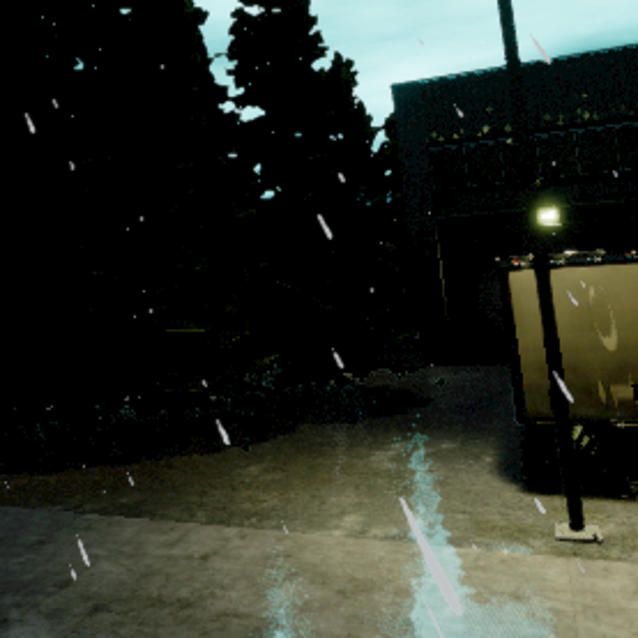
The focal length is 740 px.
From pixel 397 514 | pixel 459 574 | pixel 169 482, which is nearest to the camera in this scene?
pixel 459 574

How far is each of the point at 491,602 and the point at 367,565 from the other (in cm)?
150

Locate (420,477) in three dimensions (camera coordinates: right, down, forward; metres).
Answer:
(1.52, 2.54, 14.11)

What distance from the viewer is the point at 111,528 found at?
1106cm

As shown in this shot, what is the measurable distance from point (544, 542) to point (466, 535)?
938 mm

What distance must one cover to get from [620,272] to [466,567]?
5.22 m

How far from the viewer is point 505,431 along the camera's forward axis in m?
17.5

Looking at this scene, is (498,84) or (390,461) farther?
(498,84)

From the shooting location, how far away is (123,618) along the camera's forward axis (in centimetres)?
832

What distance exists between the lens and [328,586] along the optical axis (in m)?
9.23

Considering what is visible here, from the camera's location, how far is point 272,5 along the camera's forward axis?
20.7 metres

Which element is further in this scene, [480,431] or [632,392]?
[480,431]

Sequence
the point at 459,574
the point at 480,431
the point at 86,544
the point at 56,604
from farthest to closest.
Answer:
the point at 480,431
the point at 86,544
the point at 459,574
the point at 56,604

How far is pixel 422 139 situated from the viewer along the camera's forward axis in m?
27.4

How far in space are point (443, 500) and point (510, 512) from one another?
3.27 ft

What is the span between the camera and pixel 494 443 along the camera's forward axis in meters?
16.5

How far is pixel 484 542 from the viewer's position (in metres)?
11.1

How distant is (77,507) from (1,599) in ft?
12.7

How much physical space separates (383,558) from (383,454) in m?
5.72

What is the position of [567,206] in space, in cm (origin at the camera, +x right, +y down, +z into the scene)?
(790, -403, 2651)

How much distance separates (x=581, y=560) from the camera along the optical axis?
395 inches

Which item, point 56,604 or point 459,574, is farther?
point 459,574

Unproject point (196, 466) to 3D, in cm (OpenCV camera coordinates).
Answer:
(-252, 276, 1506)
